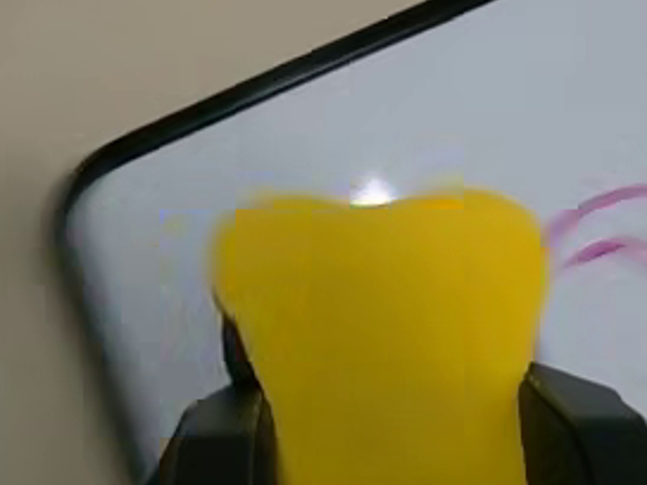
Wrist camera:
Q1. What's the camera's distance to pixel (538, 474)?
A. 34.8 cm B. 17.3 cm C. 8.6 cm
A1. C. 8.6 cm

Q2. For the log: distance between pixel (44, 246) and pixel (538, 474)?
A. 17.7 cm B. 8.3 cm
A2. B. 8.3 cm

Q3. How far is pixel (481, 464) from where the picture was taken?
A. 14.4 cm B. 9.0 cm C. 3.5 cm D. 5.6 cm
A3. B. 9.0 cm

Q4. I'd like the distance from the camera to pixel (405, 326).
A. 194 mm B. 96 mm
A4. B. 96 mm

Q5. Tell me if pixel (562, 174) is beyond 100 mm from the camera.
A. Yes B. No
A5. A. Yes

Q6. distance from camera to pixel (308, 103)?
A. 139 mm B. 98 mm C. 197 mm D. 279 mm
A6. A. 139 mm

